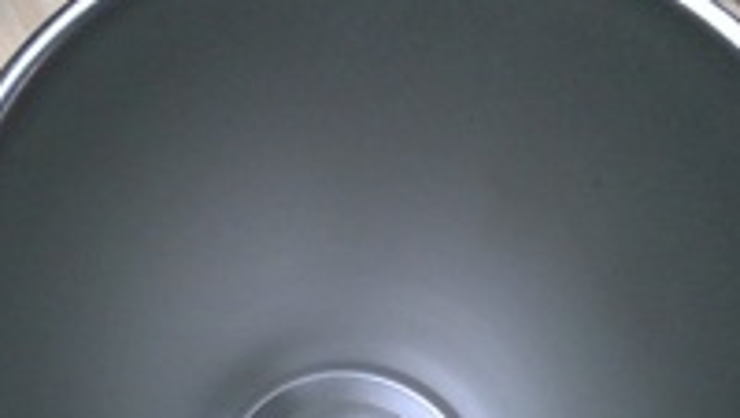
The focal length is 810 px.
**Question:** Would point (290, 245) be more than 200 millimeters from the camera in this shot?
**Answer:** No.

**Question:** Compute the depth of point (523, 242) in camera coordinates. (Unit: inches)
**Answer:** Roughly 4.0 inches.

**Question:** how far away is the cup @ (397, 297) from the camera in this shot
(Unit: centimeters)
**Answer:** Roughly 12.5 centimeters.

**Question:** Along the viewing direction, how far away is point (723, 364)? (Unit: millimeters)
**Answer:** Roughly 79 millimeters.

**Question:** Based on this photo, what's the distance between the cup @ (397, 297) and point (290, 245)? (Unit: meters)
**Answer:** Roughly 0.022 meters.

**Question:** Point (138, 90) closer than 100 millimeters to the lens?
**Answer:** Yes.

